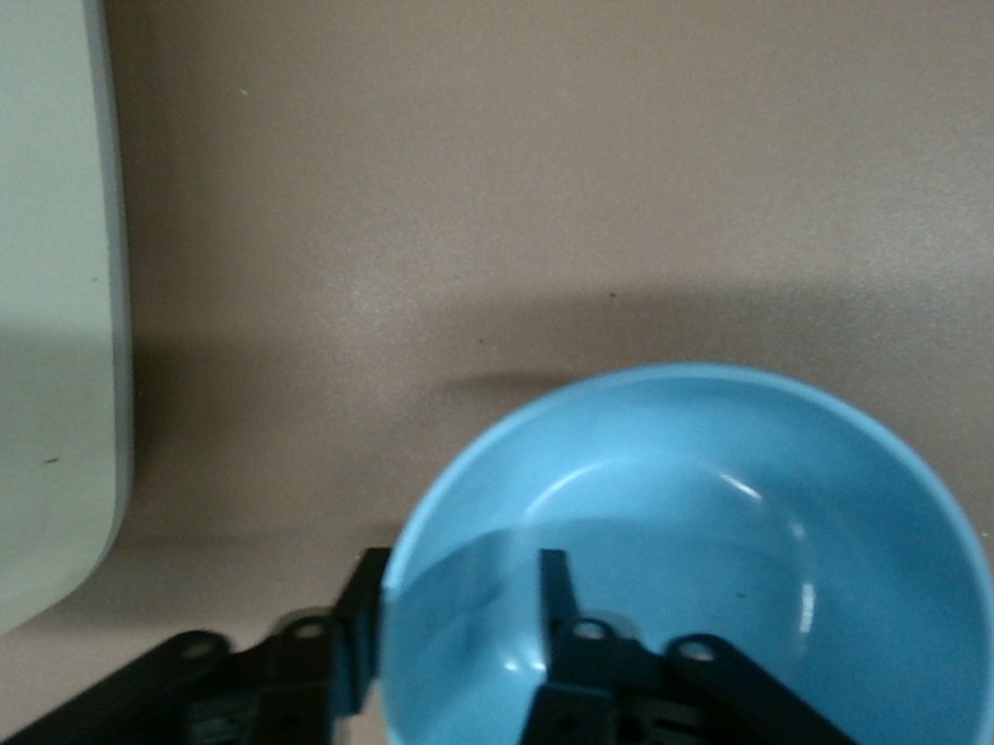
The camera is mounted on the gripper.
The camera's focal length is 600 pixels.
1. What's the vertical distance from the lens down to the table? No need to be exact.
It's 7 inches up.
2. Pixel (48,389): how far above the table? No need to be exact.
Its height is 2 inches.
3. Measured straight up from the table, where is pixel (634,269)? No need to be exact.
Its height is 0 inches.
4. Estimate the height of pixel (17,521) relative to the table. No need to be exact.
It's 2 inches up.
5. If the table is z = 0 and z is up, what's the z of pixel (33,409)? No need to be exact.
Its height is 2 inches.
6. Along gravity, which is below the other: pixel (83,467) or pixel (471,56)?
It's pixel (471,56).
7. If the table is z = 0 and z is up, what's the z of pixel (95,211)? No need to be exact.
Its height is 1 inch.
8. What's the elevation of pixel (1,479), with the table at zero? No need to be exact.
Its height is 2 inches.
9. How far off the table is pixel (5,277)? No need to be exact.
Its height is 2 inches.
